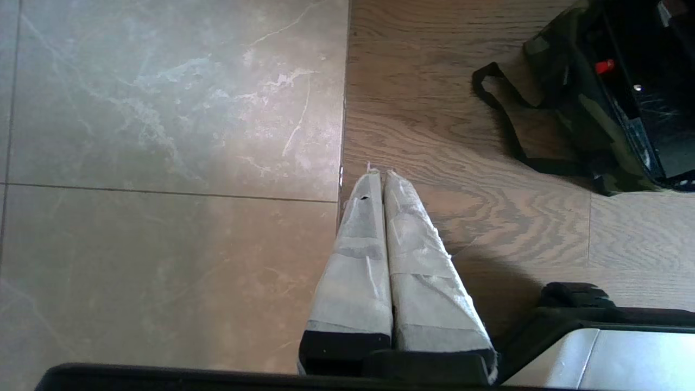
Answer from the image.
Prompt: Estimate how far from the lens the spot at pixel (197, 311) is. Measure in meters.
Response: Around 0.604 m.

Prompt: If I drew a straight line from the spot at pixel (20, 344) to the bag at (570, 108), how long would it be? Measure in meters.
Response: Just about 1.021 m.

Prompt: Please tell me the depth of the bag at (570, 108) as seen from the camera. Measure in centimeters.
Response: Around 52.6 cm.

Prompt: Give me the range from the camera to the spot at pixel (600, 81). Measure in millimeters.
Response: I'd say 471 mm.

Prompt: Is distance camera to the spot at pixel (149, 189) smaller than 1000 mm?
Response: Yes

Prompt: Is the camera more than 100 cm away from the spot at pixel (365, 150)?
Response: No

